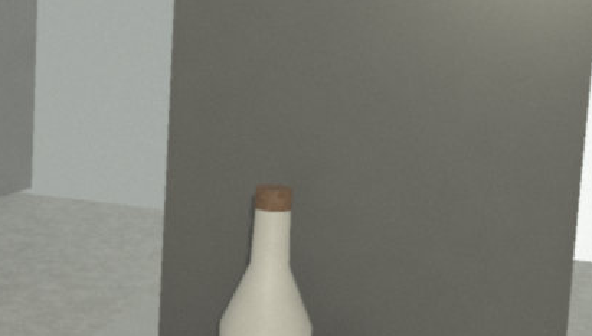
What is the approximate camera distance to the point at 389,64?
67.4cm

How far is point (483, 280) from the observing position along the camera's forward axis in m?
0.69

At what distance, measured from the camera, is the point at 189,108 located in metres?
0.71

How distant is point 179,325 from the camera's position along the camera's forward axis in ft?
2.43

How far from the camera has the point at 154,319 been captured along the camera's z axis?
115.6 centimetres

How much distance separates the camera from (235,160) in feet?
2.33

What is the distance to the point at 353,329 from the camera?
0.71 metres

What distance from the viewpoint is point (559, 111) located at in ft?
2.16
